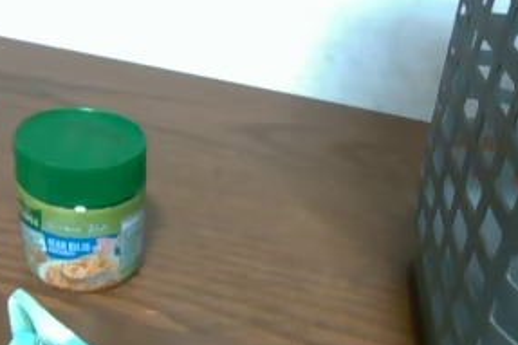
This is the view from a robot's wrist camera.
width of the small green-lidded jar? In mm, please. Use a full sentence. The real-world width of the small green-lidded jar is close to 60 millimeters.
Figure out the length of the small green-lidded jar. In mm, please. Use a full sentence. Based on the photo, the length of the small green-lidded jar is estimated at 99 millimeters.
